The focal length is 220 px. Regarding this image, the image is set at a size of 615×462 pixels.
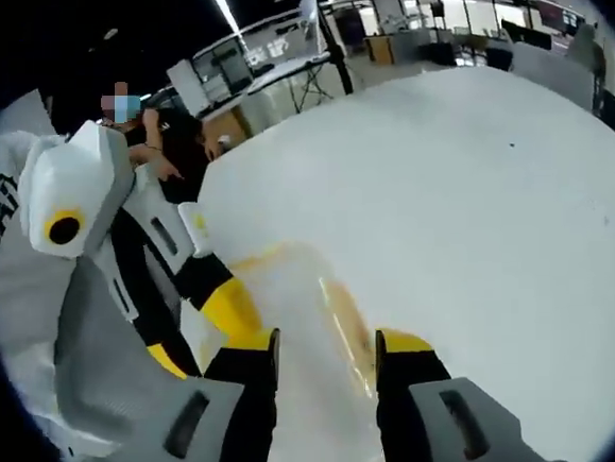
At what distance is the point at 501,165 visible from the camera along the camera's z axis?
221 millimetres

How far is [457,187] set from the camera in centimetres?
23.3

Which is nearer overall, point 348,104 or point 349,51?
point 348,104

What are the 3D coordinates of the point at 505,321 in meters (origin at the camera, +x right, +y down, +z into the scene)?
(0.166, 0.078, 0.124)

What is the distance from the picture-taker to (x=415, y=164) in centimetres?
28.7

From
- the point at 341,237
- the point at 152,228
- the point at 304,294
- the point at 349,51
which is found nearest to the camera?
the point at 152,228

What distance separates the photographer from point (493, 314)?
0.13 meters

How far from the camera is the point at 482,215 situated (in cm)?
19.5

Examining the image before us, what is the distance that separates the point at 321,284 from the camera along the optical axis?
22.7 cm

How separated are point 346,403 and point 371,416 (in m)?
0.02

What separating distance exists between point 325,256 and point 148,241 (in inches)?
7.15

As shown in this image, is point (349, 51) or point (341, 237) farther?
point (349, 51)

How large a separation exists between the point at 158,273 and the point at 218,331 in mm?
183

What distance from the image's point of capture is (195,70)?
11.509 feet

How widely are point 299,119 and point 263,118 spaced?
162.2 centimetres

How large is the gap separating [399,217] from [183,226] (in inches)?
8.57

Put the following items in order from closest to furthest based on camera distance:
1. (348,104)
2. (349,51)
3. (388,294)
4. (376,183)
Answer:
(388,294) < (376,183) < (348,104) < (349,51)

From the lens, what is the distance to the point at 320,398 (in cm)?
15.2

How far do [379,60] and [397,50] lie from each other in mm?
490

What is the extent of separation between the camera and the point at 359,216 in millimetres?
266

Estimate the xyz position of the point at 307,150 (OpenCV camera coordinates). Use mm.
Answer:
(-1, -160, 426)

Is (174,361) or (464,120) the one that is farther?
(464,120)

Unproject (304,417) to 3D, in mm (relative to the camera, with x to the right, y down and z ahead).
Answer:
(-6, 161, 144)
